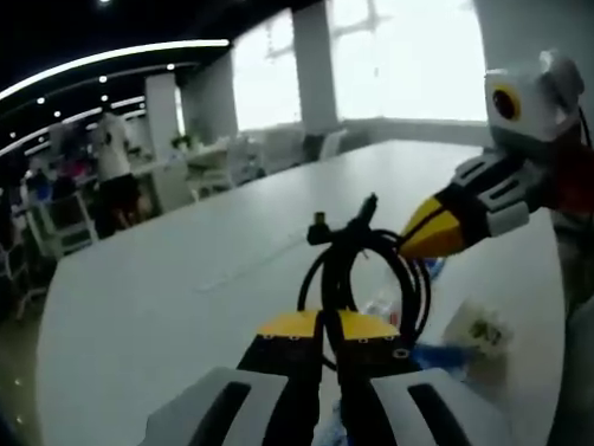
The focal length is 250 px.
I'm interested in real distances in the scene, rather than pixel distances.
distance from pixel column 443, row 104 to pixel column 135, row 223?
Approximately 3.32 m.
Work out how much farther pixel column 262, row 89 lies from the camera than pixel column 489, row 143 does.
Pixel column 262, row 89 is 2.00 m farther back.
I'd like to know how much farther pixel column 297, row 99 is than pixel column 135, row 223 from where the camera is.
Roughly 0.92 m.
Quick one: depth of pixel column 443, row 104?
Approximately 1.89 m.
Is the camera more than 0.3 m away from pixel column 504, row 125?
no
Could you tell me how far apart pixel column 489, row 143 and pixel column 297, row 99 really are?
I get 2.52 m.
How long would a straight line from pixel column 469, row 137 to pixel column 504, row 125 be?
~2.28 m
